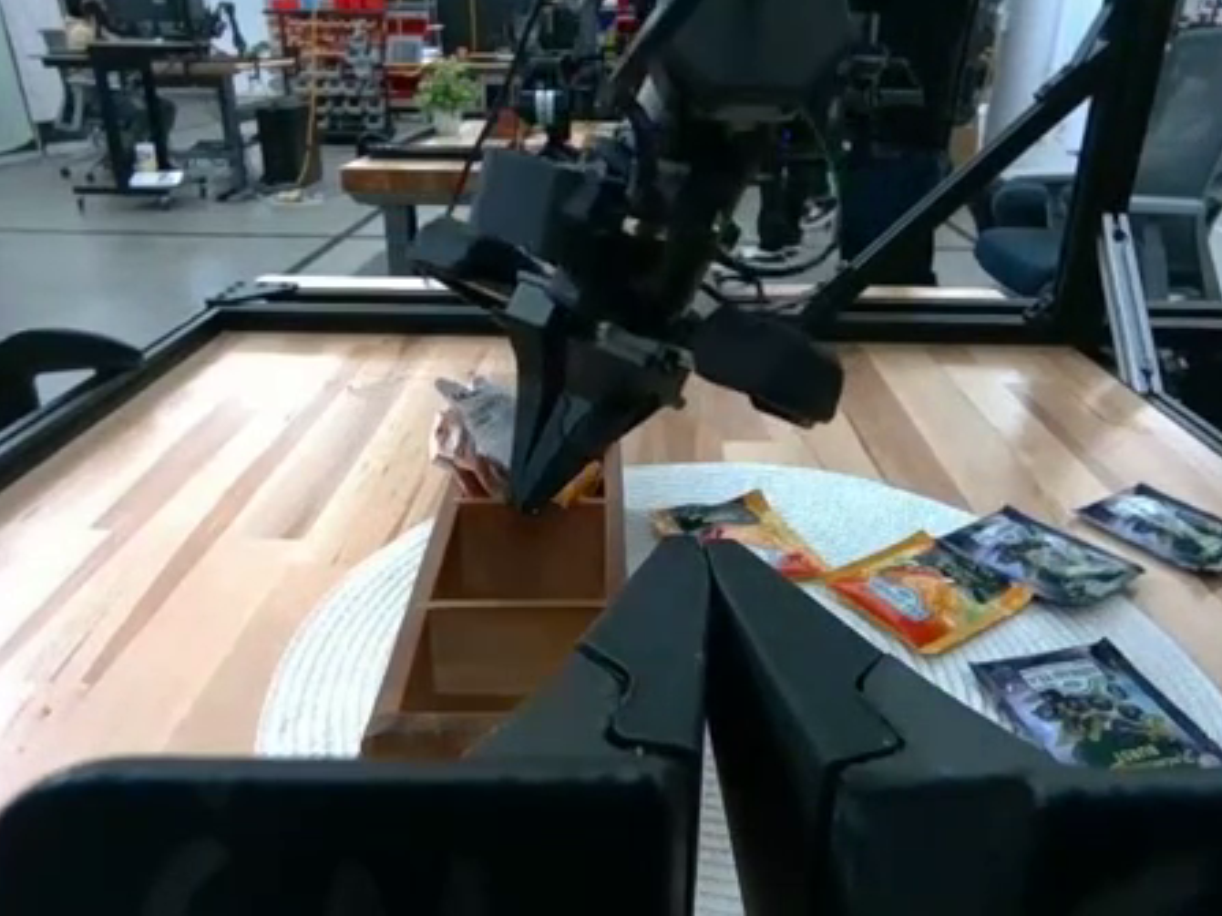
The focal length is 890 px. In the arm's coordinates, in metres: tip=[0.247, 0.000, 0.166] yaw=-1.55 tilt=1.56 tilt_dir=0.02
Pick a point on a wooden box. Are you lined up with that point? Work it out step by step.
Wooden box: pixel (523, 572)
Where the gripper would land if it went straight down: below the image
Offset right in the image ~ -0.058 m
Offset up in the image ~ 0.239 m
Image right, in the arm's axes = (cos(yaw), sin(yaw)) = (cos(-1.55), sin(-1.55)) = (0.021, -1.000)
Image up, in the arm's axes = (-sin(yaw), cos(yaw)) = (1.000, 0.021)
Move = offset right * image right + offset up * image up = -0.058 * (0.021, -1.000) + 0.239 * (1.000, 0.021) = (0.238, 0.063) m
New position = tip + move = (0.247, 0.000) + (0.238, 0.063) = (0.485, 0.063) m
Length of the move = sqrt(0.238**2 + 0.063**2) = 0.246 m
Lined up (within 0.02 m)? 0.246 >= 0.02, so no
